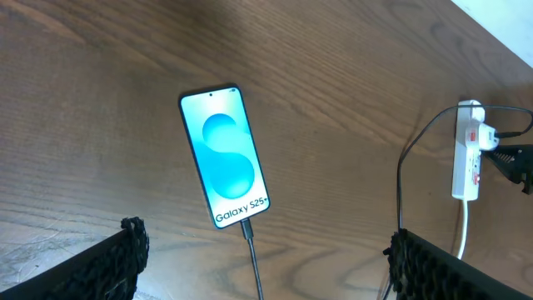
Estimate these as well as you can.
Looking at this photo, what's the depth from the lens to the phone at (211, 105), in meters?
0.308
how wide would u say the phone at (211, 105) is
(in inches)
2.8
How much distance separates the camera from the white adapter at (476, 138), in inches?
20.0
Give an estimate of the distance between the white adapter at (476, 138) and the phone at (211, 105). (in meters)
0.503
